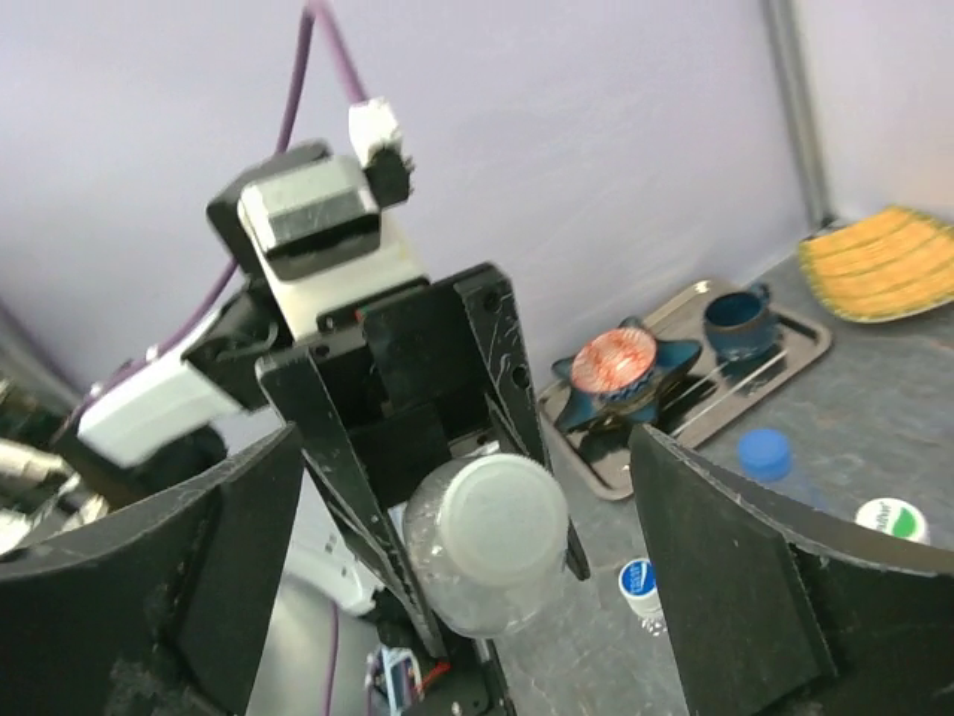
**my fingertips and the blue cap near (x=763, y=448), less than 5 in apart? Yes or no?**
No.

